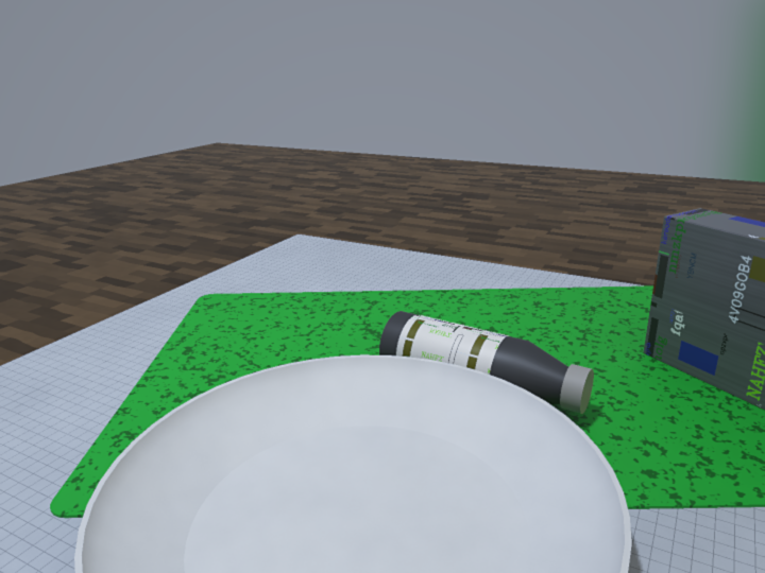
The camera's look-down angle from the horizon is 22°.
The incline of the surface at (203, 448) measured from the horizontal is 31°.
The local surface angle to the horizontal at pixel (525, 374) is 60°.
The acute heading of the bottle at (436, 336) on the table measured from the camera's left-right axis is 32°.
